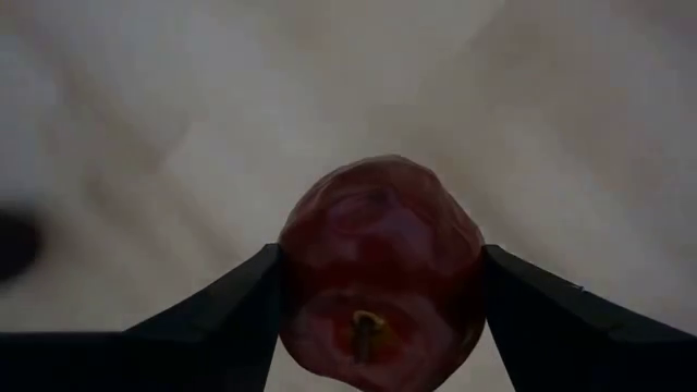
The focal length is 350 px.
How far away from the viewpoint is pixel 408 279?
88mm

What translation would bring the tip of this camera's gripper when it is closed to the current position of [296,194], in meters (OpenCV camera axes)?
(-0.044, -0.021, 0.107)

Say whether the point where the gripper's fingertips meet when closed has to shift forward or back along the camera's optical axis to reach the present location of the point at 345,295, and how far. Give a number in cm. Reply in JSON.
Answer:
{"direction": "back", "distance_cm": 1.9}

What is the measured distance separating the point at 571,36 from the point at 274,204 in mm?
186

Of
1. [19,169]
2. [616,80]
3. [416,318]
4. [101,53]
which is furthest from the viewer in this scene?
[19,169]

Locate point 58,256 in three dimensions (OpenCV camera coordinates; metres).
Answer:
(-0.209, 0.041, 0.250)

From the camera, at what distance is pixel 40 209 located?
245 millimetres

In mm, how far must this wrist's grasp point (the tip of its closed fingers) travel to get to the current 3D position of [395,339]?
25

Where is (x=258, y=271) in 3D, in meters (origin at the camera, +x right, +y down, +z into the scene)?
(-0.022, 0.017, 0.084)

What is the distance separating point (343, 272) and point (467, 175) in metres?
0.133

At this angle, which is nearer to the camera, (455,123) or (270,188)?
(455,123)

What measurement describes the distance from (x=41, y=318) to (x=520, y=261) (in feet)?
1.084

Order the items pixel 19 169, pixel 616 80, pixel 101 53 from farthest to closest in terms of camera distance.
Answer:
pixel 19 169, pixel 101 53, pixel 616 80

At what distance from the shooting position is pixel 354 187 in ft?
0.317

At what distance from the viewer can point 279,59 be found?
8.03 inches

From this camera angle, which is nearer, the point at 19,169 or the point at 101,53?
the point at 101,53

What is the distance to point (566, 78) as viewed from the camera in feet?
0.604

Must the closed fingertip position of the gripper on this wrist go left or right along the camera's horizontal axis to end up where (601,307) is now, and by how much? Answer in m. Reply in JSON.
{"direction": "right", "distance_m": 0.038}

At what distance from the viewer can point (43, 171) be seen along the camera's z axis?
24.0 cm

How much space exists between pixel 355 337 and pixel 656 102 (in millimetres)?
197

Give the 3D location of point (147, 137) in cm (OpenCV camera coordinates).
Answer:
(-12.9, -3.9, 22.4)

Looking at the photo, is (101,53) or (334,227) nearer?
(334,227)

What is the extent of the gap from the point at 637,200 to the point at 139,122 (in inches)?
11.54

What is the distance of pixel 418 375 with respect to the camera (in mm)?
97

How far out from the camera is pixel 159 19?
0.210m

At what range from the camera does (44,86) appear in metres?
0.228

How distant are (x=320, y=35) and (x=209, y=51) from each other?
0.067 meters
